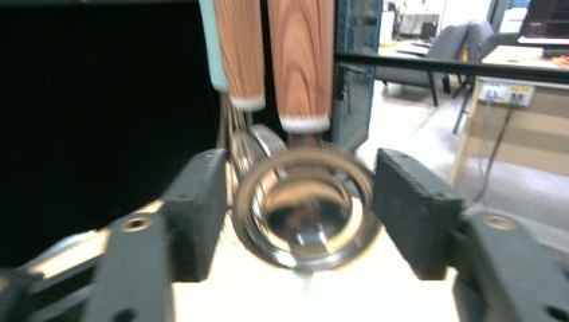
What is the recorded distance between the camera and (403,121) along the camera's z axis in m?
2.610

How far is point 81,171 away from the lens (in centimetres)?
106.1

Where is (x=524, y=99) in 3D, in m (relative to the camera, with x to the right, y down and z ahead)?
(0.954, -0.242, 1.149)

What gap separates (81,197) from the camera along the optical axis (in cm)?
109.1

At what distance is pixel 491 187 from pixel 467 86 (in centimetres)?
200.5

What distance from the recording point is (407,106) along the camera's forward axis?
2.959 meters

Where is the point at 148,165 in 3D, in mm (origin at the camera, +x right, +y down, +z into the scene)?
(-584, 21, 1256)

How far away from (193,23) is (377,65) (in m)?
0.753

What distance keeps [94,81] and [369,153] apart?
170.8 centimetres

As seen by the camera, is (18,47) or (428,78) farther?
(428,78)

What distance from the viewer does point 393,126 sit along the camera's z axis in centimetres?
252.2

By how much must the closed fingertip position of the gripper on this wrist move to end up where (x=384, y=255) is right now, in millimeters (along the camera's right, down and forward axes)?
(140, 134, 318)

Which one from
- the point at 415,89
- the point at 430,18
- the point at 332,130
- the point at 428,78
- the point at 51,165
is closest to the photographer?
the point at 51,165

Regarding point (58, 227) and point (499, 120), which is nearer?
point (58, 227)

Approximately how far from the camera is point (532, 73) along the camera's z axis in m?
0.820

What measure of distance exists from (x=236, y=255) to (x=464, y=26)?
324.9 centimetres

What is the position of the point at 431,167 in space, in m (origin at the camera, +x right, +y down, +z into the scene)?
(0.967, 0.041, 1.903)

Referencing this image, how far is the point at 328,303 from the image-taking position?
0.354 m

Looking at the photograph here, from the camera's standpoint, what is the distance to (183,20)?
3.787 feet

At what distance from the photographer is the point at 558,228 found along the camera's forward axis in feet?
4.531

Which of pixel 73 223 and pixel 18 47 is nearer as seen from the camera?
pixel 18 47

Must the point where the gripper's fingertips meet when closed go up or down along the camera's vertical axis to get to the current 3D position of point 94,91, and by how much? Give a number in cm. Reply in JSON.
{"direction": "up", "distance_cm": 24.6}

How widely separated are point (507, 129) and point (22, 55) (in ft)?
5.782

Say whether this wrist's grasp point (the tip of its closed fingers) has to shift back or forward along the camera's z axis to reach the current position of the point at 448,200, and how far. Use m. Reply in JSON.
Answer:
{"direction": "back", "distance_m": 0.041}

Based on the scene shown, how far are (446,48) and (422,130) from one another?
998 millimetres

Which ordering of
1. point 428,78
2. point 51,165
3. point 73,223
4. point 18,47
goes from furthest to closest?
1. point 428,78
2. point 73,223
3. point 51,165
4. point 18,47

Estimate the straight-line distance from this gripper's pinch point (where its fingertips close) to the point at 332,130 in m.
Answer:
1.568
